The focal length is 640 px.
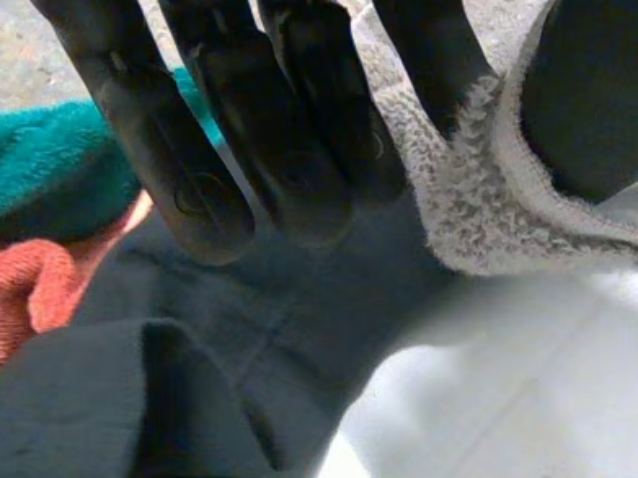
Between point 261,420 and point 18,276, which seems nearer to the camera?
point 261,420

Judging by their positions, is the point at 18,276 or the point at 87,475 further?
the point at 18,276

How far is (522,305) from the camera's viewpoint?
0.191 meters

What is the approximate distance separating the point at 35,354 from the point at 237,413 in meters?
0.064

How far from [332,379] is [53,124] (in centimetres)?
16.5

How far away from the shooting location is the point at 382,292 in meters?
0.213

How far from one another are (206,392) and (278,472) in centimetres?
4.4

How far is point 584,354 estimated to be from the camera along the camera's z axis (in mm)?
163

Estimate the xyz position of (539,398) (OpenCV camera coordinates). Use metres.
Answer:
(0.058, 0.043, 0.164)

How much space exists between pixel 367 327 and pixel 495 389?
5.2cm

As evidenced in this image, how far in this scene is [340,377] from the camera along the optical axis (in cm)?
21.5

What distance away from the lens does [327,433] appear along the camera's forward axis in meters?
0.207

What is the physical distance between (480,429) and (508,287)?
1.93 inches

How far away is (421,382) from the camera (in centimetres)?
19.8

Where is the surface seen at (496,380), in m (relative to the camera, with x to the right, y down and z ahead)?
(0.051, 0.041, 0.178)

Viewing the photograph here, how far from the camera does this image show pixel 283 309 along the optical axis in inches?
8.42

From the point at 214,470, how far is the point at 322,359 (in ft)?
0.163

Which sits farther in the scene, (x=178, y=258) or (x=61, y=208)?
(x=61, y=208)

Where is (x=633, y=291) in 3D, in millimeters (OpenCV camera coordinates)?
(85, 14, 165)

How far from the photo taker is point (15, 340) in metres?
0.277

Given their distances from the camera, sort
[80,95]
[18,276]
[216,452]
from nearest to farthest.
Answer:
[216,452] < [18,276] < [80,95]

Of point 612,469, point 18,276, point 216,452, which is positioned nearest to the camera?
point 612,469

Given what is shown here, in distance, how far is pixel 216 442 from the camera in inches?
7.24
